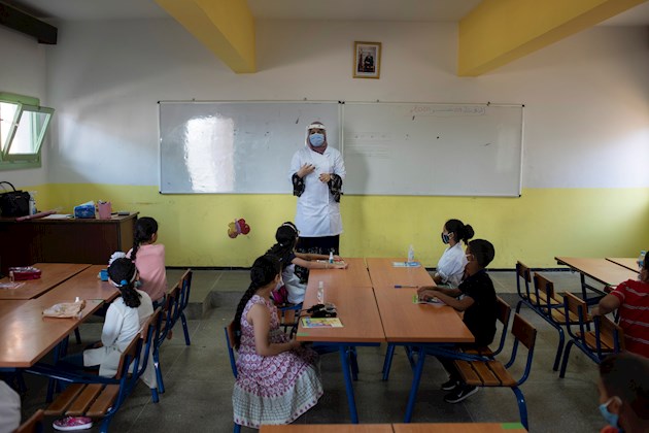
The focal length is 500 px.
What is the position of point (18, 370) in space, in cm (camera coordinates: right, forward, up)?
(-168, 277, -85)

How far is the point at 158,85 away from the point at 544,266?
5480 mm

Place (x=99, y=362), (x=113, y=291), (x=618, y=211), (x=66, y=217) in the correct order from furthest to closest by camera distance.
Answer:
(x=618, y=211), (x=66, y=217), (x=113, y=291), (x=99, y=362)

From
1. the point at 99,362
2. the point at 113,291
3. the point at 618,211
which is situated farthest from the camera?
the point at 618,211

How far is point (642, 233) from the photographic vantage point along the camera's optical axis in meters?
6.55

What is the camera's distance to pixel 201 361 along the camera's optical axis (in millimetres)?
4242

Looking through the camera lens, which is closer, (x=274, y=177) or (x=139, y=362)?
(x=139, y=362)

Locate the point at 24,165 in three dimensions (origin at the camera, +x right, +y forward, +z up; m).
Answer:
(-3.55, 5.95, 0.60)

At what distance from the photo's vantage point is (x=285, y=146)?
20.8ft

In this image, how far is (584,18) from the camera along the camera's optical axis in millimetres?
3598

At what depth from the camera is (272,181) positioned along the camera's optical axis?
642cm

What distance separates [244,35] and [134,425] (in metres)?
4.02

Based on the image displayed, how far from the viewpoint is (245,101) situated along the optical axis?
20.6 feet

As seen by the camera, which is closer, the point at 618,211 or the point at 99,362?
the point at 99,362

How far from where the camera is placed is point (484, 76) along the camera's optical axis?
6281mm

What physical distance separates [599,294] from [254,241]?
4.07m

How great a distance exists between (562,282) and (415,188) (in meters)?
2.11

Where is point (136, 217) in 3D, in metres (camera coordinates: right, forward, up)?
(-2.21, 5.91, -0.01)

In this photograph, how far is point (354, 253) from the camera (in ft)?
21.5

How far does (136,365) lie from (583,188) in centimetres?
576

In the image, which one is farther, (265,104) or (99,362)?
(265,104)

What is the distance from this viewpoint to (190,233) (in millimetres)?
6527

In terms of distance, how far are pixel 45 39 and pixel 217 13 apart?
3083 millimetres
